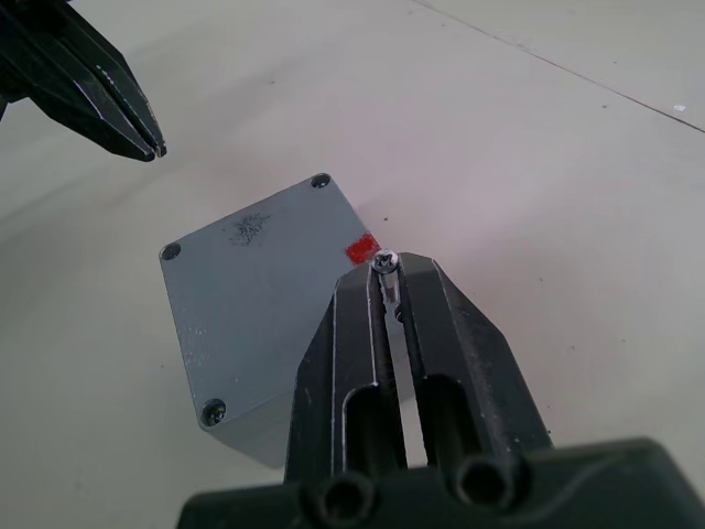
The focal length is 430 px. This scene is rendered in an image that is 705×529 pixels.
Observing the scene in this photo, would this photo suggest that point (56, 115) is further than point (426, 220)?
No

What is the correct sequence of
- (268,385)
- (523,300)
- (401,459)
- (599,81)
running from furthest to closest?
(599,81) → (523,300) → (268,385) → (401,459)

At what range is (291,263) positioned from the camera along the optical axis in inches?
5.39

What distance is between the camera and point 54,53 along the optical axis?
0.462 feet

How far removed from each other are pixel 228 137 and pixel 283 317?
0.608 ft

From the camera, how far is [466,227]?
0.673ft

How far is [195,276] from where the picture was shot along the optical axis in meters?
0.14

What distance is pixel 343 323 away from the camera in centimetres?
8.0

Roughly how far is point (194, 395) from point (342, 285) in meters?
0.05

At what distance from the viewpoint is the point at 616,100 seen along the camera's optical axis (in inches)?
9.99

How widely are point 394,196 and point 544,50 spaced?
0.17 meters

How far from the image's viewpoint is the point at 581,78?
10.67 inches

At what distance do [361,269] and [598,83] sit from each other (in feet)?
0.79

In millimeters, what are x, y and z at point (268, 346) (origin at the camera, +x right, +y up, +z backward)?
(-24, -24, -119)

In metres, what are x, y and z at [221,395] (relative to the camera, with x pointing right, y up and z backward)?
(-0.035, -0.036, -0.113)

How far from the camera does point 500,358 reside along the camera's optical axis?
2.55 inches

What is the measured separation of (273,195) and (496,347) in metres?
0.11

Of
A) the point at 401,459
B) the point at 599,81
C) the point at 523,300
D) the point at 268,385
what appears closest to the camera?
the point at 401,459

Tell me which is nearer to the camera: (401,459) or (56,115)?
(401,459)

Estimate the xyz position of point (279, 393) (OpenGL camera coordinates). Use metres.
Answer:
(-0.019, -0.034, -0.110)

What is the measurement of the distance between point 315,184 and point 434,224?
0.233 ft

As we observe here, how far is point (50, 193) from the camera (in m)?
0.26
